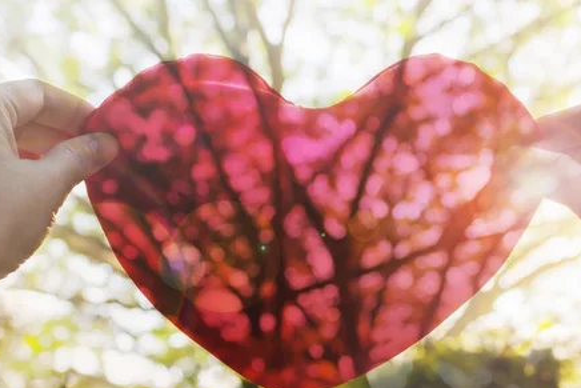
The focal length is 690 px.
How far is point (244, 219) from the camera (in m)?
0.46
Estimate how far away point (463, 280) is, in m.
0.41
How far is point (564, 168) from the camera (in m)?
0.36
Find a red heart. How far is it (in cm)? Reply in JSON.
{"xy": [309, 211], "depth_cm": 44.7}
